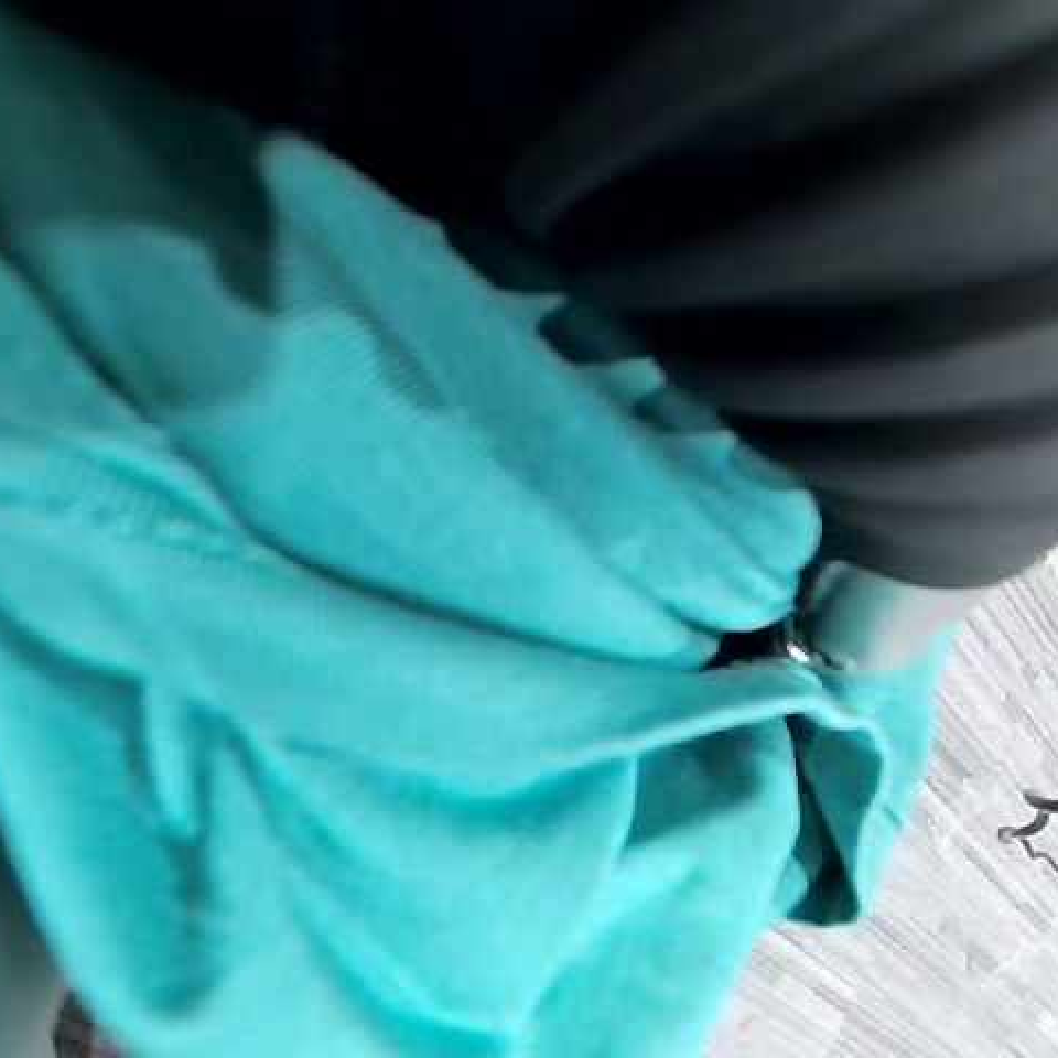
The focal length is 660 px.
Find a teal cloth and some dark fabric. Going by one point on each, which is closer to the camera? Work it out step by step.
Teal cloth: pixel (329, 594), depth ≈ 8.0 cm
Dark fabric: pixel (878, 221), depth ≈ 5.9 cm
Compare the depths: 5.9 < 8.0
Answer: dark fabric
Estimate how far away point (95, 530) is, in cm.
7.1
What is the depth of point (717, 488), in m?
0.089
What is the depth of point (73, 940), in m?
0.076
